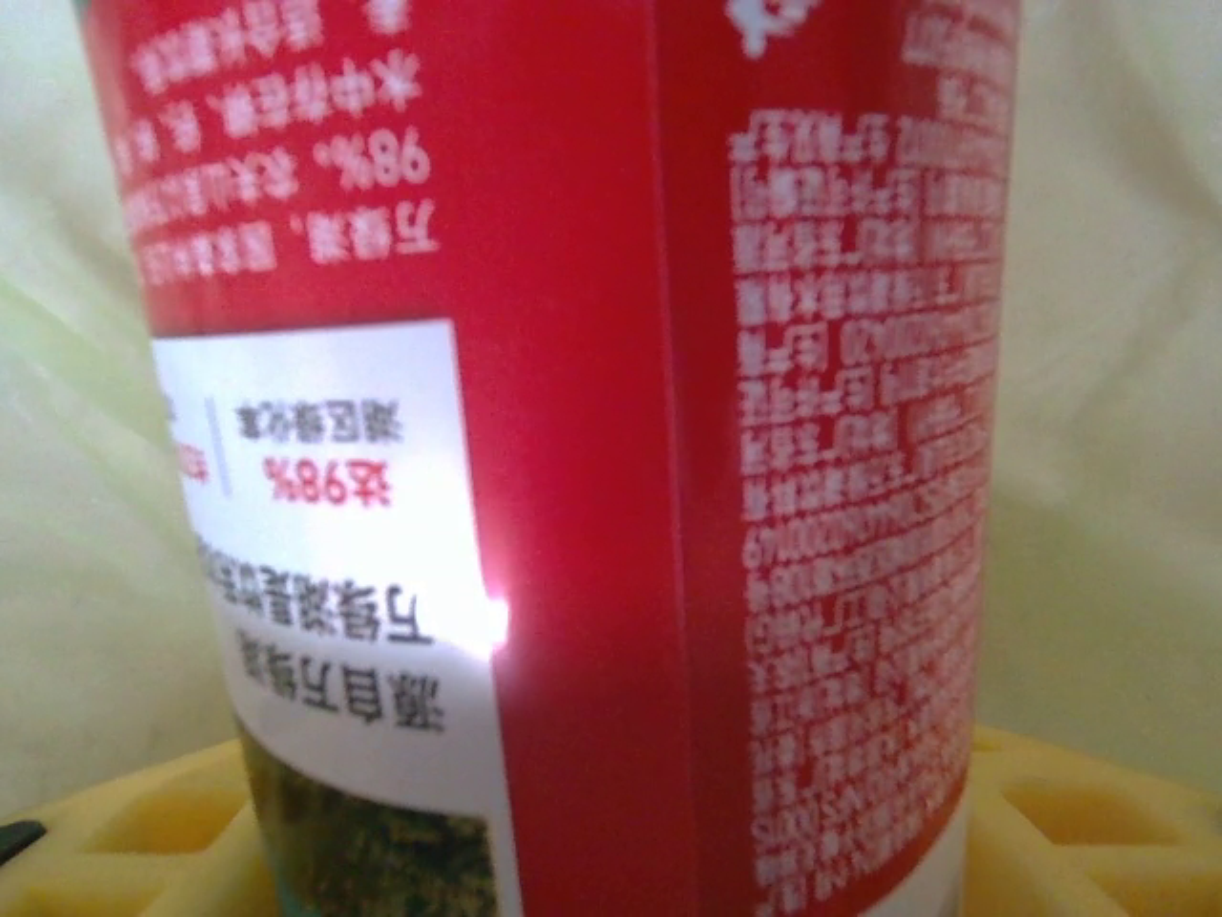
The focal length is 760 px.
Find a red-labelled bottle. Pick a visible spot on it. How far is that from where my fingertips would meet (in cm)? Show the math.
Where the fingertips would meet: pixel (627, 744), depth ~ 9.3 cm
Red-labelled bottle: pixel (575, 459), depth ~ 4.7 cm
Ahead = object depth - fingertip depth = 4.7 - 9.3 = -4.6 cm
Right of the fingertips ~ -0.4 cm
Down from the fingertips ~ -3.5 cm
Total distance = sqrt(ahead**2 + right**2 + down**2) = sqrt((-4.6)**2 + (-0.4)**2 + (-3.5)**2) = 5.8 cm
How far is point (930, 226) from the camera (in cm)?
5.2
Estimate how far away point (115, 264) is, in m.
0.331
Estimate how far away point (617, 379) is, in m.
0.047
